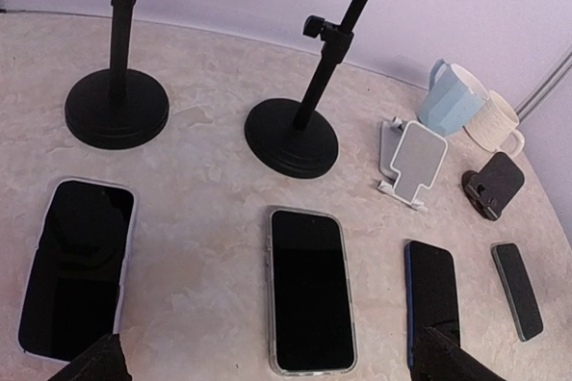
To get my fingers lined up with the phone stand located at (117, 108), which way and how far do I move sideways?
A: 15 cm right
B: 15 cm left
-> B
Compute the distance along the gripper's forward axis from the finger tips to the black round-based stand located at (305, 154).
A: 27 cm
B: 14 cm
C: 8 cm
-> A
I need to center on the black round-based stand located at (305, 154). Shift left or right?
A: left
B: right
-> B
would 20 cm of forward travel leave the gripper short of the phone stand located at (117, 108)
A: No
B: Yes
-> B
